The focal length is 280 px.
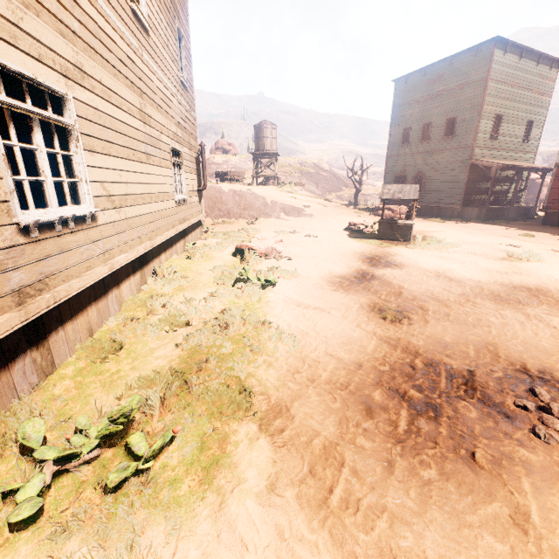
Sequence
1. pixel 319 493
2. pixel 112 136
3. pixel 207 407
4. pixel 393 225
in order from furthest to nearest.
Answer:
pixel 393 225
pixel 112 136
pixel 207 407
pixel 319 493

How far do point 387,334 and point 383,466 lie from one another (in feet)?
7.84

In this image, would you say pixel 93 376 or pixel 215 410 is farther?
pixel 93 376

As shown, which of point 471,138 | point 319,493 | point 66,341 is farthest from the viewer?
point 471,138

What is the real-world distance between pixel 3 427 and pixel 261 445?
96.8 inches

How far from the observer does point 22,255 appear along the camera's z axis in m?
2.90

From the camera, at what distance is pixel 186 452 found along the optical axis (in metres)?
2.41

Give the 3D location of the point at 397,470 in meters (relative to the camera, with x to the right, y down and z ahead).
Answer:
(0.98, 1.57, 2.30)

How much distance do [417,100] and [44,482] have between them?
1146 inches

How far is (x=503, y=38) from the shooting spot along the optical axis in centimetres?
1736

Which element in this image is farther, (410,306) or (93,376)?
(410,306)

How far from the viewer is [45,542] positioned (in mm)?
1809

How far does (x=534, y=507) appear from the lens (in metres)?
2.04

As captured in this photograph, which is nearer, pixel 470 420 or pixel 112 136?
pixel 470 420

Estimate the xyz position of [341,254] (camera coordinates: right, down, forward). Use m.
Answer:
(2.16, -0.87, 9.79)

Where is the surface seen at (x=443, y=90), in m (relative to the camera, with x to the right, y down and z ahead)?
(12.13, -14.01, 20.70)

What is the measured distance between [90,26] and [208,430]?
588cm

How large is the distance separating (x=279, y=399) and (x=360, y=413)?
2.80 ft

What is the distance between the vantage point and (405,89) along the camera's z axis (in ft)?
77.1

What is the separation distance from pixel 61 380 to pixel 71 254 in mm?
1574

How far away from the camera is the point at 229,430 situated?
2.69 metres

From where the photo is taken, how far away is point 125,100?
17.5ft

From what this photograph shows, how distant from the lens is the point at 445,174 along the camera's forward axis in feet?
70.1
